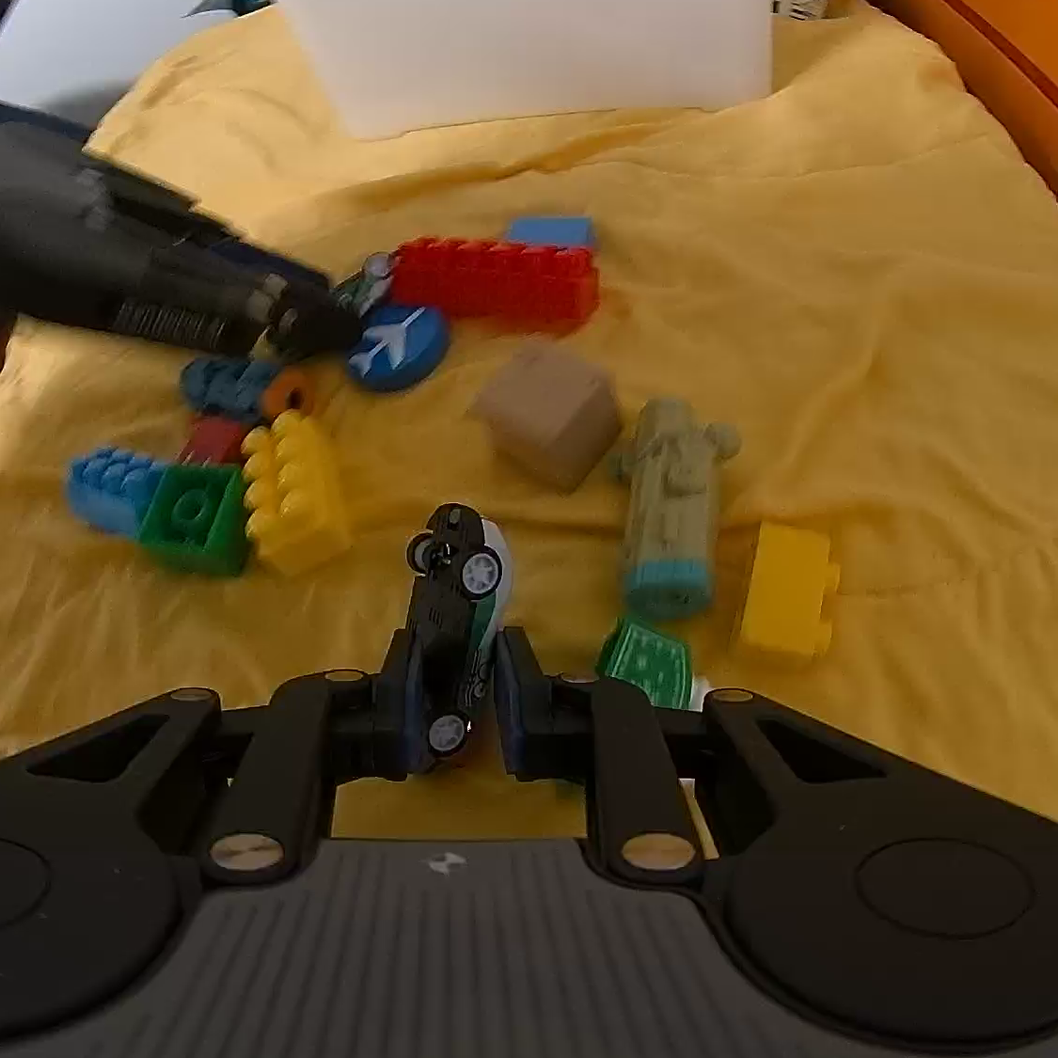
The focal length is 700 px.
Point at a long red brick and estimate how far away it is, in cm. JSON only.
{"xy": [494, 283], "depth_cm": 23.9}
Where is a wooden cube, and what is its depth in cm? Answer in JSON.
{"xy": [549, 415], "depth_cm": 18.6}
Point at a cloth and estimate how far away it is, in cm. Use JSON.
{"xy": [889, 305], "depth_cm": 19.5}
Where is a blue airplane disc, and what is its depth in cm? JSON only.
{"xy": [400, 344], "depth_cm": 24.7}
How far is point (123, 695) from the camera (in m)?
0.203
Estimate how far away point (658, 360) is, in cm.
21.9
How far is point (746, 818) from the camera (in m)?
0.066
